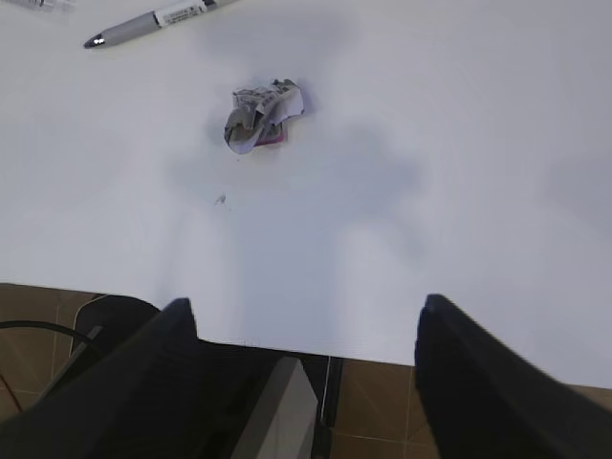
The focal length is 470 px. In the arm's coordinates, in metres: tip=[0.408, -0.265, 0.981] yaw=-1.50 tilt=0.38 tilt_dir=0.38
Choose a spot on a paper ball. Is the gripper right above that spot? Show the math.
Paper ball: pixel (260, 115)
Going straight down, the gripper lands at: (332, 229)
Error right in the picture ~ -0.045 m
Error up in the picture ~ 0.074 m
Picture right, in the arm's axes = (cos(yaw), sin(yaw)) = (cos(-1.50), sin(-1.50)) = (0.071, -0.997)
Picture up, in the arm's axes = (-sin(yaw), cos(yaw)) = (0.997, 0.071)
Move = error right * picture right + error up * picture up = -0.045 * (0.071, -0.997) + 0.074 * (0.997, 0.071) = (0.071, 0.050) m
Target = tip + move = (0.408, -0.265) + (0.071, 0.050) = (0.479, -0.215) m
Length of the move = sqrt(0.071**2 + 0.050**2) = 0.087 m
Lined up (within 0.02 m)? 0.087 >= 0.02, so no
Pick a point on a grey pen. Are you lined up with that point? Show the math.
Grey pen: pixel (154, 21)
Going straight down, the gripper lands at: (332, 229)
Error right in the picture ~ -0.121 m
Error up in the picture ~ 0.141 m
Picture right, in the arm's axes = (cos(yaw), sin(yaw)) = (cos(-1.50), sin(-1.50)) = (0.071, -0.997)
Picture up, in the arm's axes = (-sin(yaw), cos(yaw)) = (0.997, 0.071)
Move = error right * picture right + error up * picture up = -0.121 * (0.071, -0.997) + 0.141 * (0.997, 0.071) = (0.132, 0.131) m
Target = tip + move = (0.408, -0.265) + (0.132, 0.131) = (0.540, -0.134) m
Length of the move = sqrt(0.132**2 + 0.131**2) = 0.186 m
Lined up (within 0.02 m)? 0.186 >= 0.02, so no
